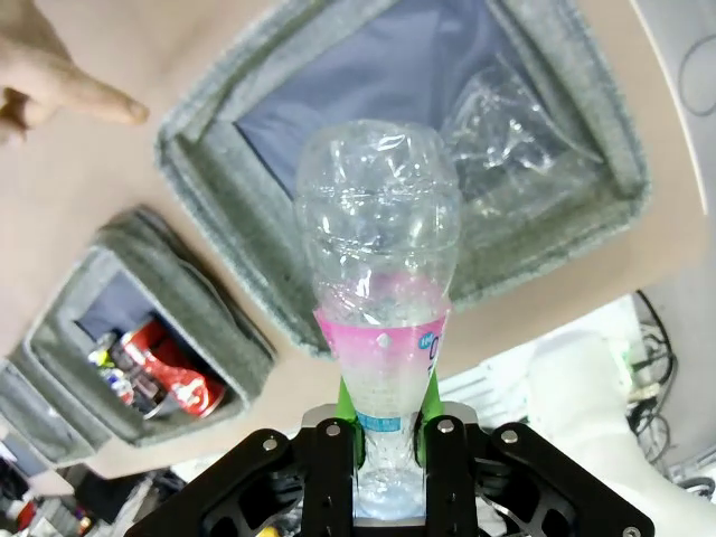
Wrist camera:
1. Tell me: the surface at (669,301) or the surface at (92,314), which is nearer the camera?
surface at (92,314)
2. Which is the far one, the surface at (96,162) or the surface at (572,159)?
surface at (96,162)
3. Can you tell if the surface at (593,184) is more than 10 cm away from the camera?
yes
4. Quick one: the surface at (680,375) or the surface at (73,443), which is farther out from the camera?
surface at (680,375)
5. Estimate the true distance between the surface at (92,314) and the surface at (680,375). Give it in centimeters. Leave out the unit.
196.1
